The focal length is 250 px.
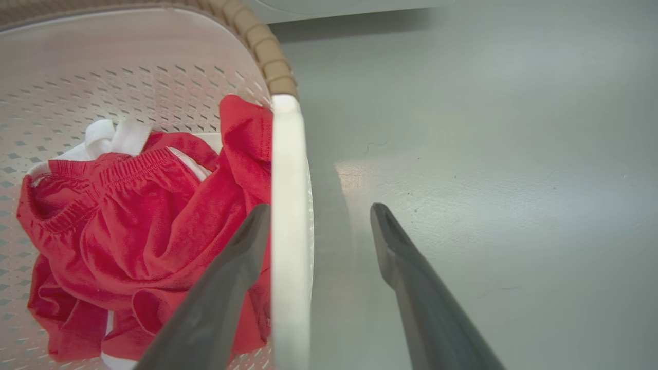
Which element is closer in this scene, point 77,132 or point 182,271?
point 182,271

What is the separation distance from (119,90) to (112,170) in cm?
5.4

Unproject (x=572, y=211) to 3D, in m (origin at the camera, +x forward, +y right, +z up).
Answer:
(0.207, 0.203, -0.006)

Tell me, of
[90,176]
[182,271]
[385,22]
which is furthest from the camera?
[385,22]

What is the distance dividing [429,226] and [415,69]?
0.473 feet

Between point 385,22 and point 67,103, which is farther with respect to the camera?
point 385,22

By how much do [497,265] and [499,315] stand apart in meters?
0.041

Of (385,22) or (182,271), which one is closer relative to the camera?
(182,271)

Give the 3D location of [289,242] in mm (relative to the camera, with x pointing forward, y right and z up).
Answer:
(72, -11, -11)

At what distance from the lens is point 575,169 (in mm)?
209

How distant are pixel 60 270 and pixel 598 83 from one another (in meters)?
0.477

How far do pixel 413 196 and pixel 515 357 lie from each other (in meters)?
0.156

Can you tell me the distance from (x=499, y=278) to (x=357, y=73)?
0.221m

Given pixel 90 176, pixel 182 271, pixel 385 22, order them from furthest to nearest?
1. pixel 385 22
2. pixel 90 176
3. pixel 182 271

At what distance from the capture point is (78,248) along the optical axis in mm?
186

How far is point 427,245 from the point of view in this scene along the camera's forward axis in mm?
219

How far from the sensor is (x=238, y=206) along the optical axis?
0.172 metres

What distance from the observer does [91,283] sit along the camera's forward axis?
0.624 ft

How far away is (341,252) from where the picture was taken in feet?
0.747

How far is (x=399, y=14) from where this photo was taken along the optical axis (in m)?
0.238

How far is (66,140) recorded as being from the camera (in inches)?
8.10

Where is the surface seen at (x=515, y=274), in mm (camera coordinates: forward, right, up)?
(209, 154, -58)

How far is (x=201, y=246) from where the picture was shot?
0.519 ft
